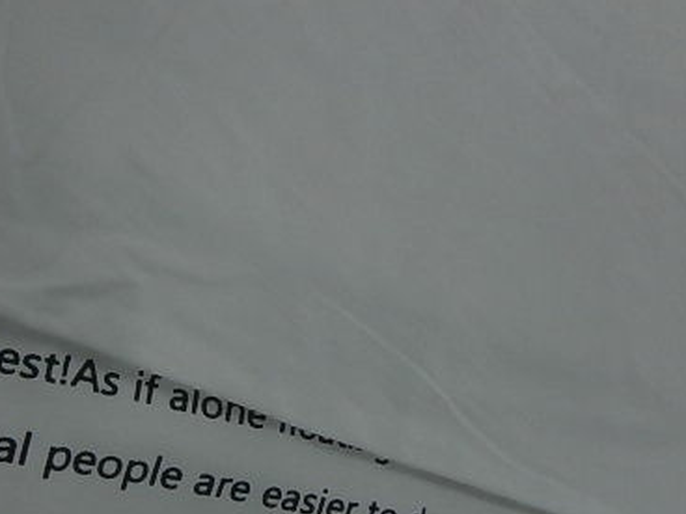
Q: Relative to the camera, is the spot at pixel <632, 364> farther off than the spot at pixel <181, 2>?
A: Yes.
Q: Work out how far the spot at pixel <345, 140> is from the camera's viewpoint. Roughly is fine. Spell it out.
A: Two hundred eighty-four millimetres.
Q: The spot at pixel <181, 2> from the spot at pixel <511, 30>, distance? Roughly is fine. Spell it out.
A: One hundred twenty-eight millimetres.
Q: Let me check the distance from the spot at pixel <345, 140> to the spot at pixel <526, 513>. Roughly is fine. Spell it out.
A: One hundred forty-seven millimetres.
